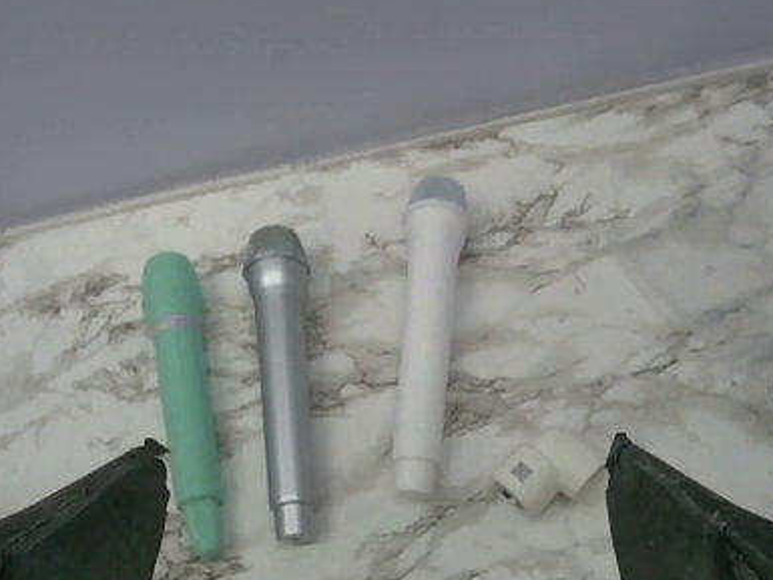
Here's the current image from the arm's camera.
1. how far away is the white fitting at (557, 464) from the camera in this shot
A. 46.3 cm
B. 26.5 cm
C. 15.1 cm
A
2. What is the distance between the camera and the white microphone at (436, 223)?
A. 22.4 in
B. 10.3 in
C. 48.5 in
A
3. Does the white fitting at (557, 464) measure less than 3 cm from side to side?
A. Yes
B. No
B
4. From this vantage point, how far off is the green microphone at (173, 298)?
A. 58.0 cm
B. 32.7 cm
A
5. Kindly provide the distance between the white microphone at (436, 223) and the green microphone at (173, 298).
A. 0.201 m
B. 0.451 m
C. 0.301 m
A
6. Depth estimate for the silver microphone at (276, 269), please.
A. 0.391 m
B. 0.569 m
B
